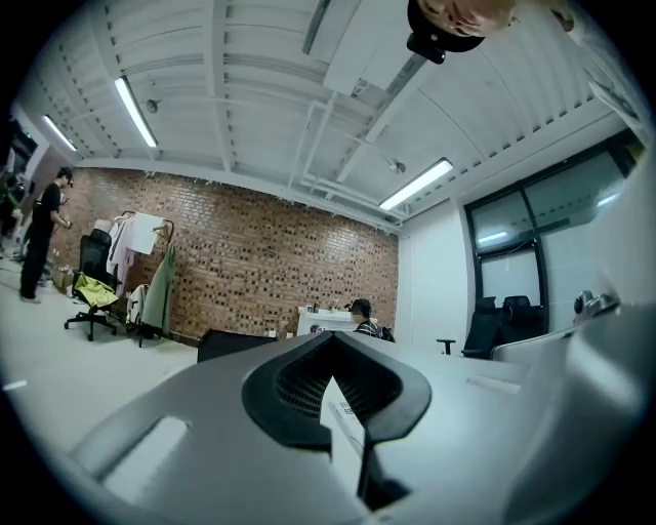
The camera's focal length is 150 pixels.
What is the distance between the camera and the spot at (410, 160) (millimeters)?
1704mm
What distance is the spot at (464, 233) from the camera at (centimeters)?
176.7cm
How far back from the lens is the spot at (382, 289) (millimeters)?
2665mm
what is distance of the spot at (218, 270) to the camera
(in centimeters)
179.0cm
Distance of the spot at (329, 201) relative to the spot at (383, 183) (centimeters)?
92.9cm
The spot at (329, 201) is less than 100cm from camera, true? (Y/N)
N
